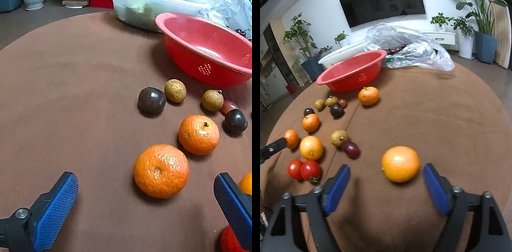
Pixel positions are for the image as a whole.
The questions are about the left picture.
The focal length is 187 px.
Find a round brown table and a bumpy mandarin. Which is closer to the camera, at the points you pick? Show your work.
Round brown table: at (37, 111), depth: about 17.0 cm
Bumpy mandarin: at (160, 170), depth: about 12.2 cm
Compare the depths: 12.2 < 17.0
Answer: bumpy mandarin
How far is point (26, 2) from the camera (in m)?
1.49
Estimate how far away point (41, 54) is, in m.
0.24
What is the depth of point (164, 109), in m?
0.21
